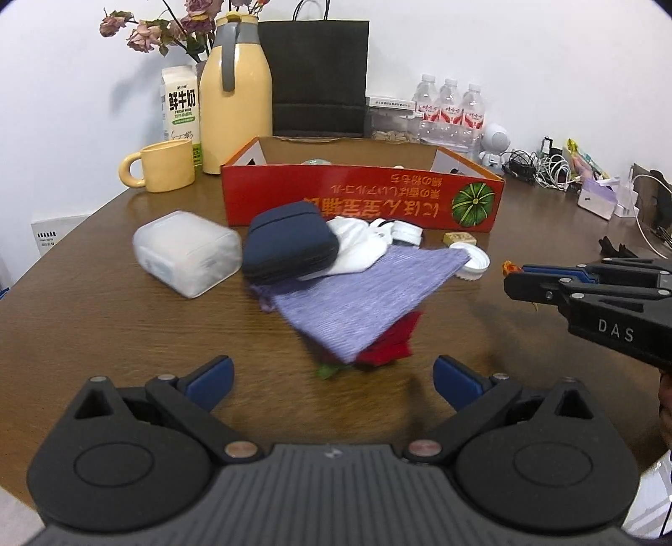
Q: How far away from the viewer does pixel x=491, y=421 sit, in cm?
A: 6.9 centimetres
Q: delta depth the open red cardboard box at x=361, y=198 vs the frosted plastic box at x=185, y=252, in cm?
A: 11.2 centimetres
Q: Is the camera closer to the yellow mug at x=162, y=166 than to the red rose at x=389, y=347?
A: no
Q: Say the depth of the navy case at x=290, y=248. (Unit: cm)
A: 20.8 centimetres
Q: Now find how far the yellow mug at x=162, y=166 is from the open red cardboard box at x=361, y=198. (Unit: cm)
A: 34.1 centimetres
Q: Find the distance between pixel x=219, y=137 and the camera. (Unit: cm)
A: 48.4 centimetres
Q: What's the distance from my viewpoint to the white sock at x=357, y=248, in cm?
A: 22.7 centimetres
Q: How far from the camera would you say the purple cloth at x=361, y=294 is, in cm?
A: 18.1 centimetres
